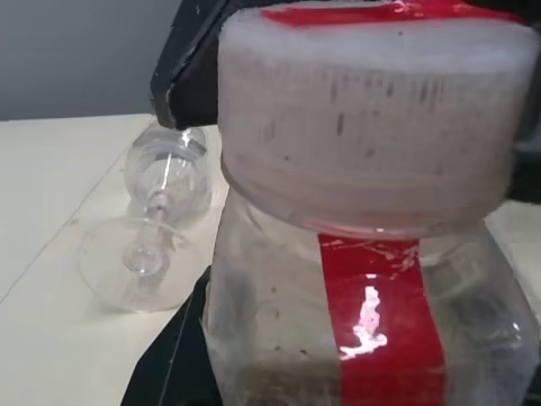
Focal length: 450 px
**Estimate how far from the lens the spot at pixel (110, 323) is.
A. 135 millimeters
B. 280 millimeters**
B

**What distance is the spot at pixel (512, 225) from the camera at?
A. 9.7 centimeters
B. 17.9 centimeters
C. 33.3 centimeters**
C

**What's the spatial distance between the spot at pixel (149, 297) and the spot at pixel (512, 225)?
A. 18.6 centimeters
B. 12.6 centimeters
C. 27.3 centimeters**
C

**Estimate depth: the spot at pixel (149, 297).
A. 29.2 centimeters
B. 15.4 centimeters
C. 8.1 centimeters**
A

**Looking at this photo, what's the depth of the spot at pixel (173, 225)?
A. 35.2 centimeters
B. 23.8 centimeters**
A

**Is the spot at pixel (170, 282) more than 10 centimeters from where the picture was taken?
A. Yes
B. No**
A

